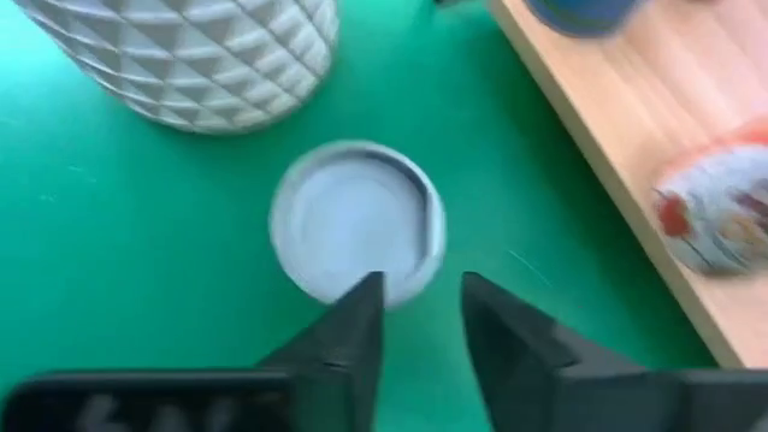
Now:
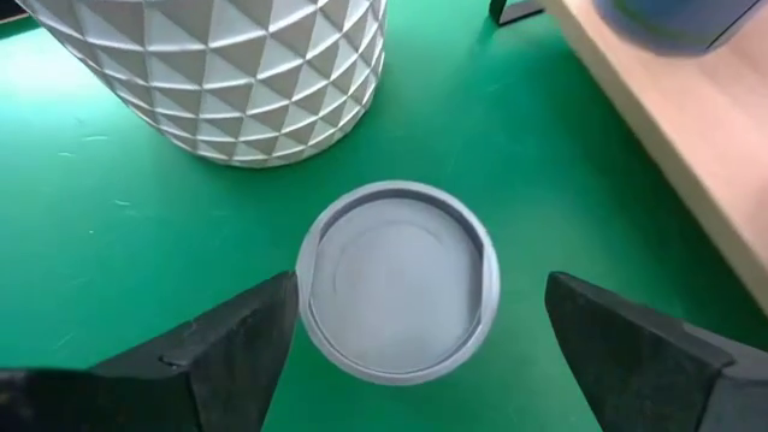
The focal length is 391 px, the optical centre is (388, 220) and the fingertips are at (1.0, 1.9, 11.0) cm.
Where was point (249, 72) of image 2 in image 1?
[217, 40]
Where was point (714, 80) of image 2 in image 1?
[609, 58]
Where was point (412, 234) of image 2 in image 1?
[368, 187]
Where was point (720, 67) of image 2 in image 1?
[614, 50]
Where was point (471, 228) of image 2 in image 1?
[417, 179]
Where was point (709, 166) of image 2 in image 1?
[605, 131]
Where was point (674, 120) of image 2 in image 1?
[580, 92]
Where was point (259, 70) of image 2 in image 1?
[226, 38]
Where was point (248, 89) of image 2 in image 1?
[216, 58]
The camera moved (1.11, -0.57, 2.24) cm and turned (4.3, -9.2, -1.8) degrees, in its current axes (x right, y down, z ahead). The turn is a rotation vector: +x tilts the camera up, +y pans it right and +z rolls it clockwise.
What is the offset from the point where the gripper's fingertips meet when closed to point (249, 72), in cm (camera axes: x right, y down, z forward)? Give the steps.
Match in image 1: (217, 40)
Lens distortion: small
Corrected for the turn = (217, 40) rotated by (-4.3, 9.2, 1.8) degrees = (296, 79)
Disparity in x = 296 - 249 = 47 px
Pixels from centre = 296 - 388 = -92 px
Depth = (focal length · move right - pixels from centre · move ahead) / disparity = (391 · 1.11 - (-92) · 2.24) / 47 = (434.01 - (-206.08)) / 47 = 640.09 / 47 = 13.6 cm
Right of the camera = (x - centre x) · depth / focal length = (249 - 388) · 13.6 / 391 = -4.8 cm
Down from the camera = (y - centre y) · depth / focal length = (72 - 220) · 13.6 / 391 = -5.1 cm
From the fingertips = (right, down, depth) - fingertips = (-4.8, -5.1, 13.6) - (1.0, 1.9, 11.0) = (-5.8, -7.0, 2.6) cm
Would the fingertips close on that exact spot? no
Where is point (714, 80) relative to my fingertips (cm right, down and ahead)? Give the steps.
Match in image 1: (609, 58)
Lens distortion: small
Corrected for the turn = (609, 58) rotated by (-4.3, 9.2, 1.8) degrees = (698, 84)
Disparity in x = 698 - 714 = -16 px
Pixels from centre = 698 - 388 = 310 px
Depth = (focal length · move right - pixels from centre · move ahead) / disparity = (391 · 1.11 - 310 · 2.24) / (-16) = (434.01 - 694.4) / (-16) = -260.39 / (-16) = 16.3 cm
Right of the camera ≈ 13.8 cm
Down from the camera ≈ -5.9 cm
From the fingertips = (right, down, depth) - fingertips = (13.8, -5.9, 16.3) - (1.0, 1.9, 11.0) = (12.8, -7.8, 5.3) cm
Would the fingertips close on that exact spot? no
